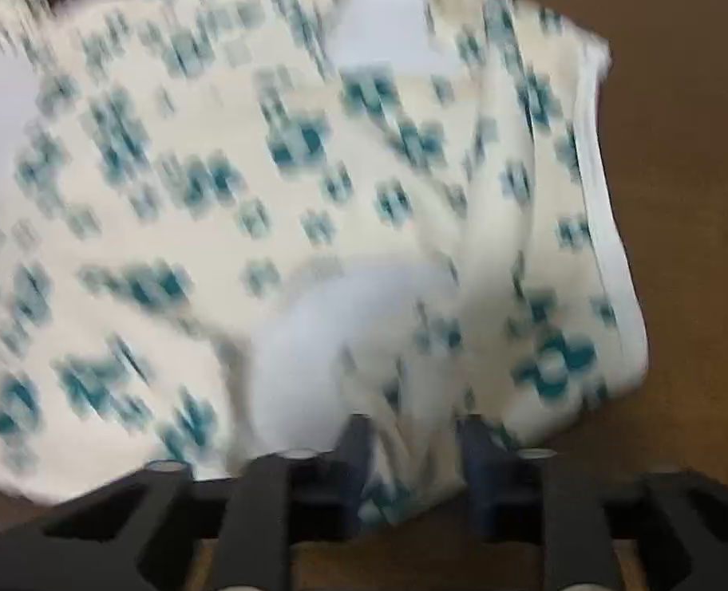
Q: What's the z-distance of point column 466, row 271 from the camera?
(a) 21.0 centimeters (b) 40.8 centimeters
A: (a) 21.0 centimeters
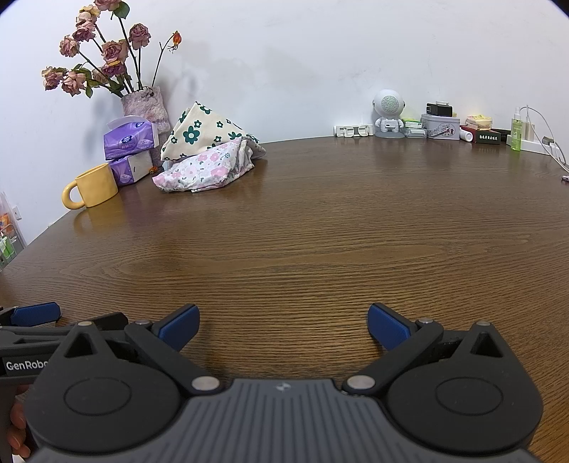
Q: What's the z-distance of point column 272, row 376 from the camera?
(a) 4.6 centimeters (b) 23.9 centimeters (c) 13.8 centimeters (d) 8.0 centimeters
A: (c) 13.8 centimeters
